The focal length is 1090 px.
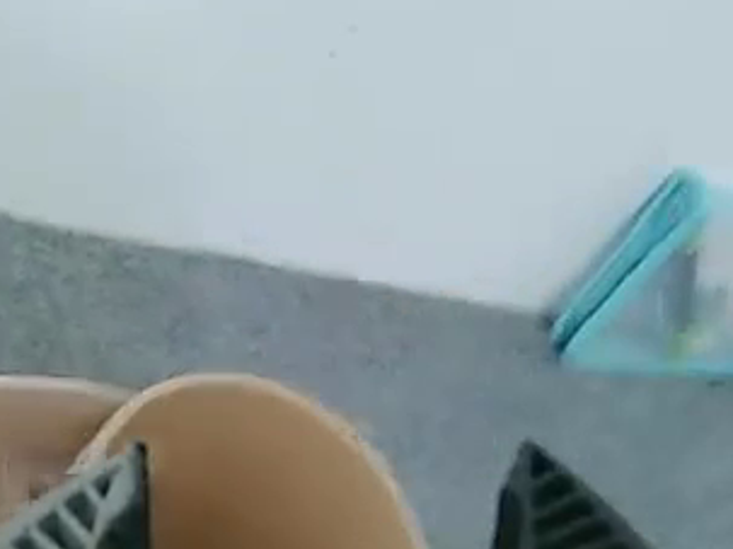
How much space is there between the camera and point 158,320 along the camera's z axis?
1.422 feet

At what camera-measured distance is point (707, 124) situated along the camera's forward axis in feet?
1.769

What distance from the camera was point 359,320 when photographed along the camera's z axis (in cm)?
48.2

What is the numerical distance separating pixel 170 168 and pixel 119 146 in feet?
0.083

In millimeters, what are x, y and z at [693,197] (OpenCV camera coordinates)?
(159, -37, 555)

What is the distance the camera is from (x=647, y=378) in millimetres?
567

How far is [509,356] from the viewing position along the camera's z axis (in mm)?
520

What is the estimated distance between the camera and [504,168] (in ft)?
1.718

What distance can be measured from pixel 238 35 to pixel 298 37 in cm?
2.5

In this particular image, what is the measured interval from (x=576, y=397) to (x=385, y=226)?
0.404ft

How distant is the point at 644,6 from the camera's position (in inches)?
18.81

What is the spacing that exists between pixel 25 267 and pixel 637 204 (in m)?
0.307

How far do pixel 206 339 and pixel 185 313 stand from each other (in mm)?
15

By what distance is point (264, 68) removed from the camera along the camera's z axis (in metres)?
0.448

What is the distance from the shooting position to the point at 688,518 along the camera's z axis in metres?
0.523

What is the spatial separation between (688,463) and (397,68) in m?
0.243

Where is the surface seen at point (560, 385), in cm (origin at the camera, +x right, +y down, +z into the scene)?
(9.2, 5.3, 52.9)

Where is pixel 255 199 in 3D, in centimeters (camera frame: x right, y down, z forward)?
(-5.1, -3.4, 49.7)
